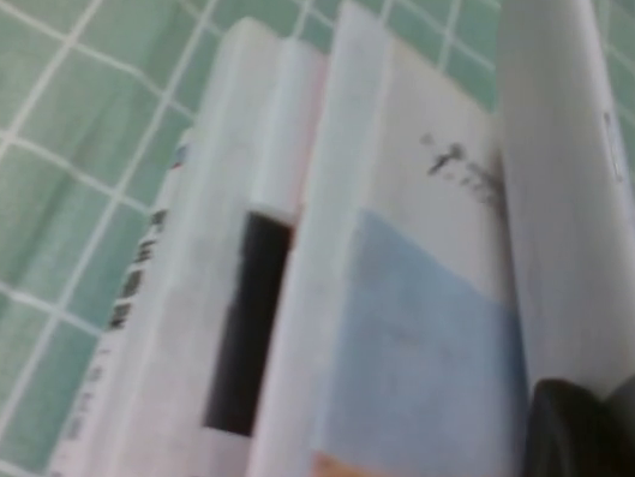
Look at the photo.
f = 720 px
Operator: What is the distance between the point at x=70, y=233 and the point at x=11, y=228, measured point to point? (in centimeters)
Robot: 1.9 centimeters.
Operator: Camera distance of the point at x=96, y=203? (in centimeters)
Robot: 25.5 centimeters.
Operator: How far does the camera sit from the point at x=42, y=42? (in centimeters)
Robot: 26.0 centimeters.
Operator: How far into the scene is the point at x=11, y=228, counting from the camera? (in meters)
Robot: 0.236 meters.
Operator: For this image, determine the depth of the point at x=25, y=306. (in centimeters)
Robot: 22.9 centimeters.
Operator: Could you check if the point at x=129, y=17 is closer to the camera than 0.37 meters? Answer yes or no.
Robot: Yes.
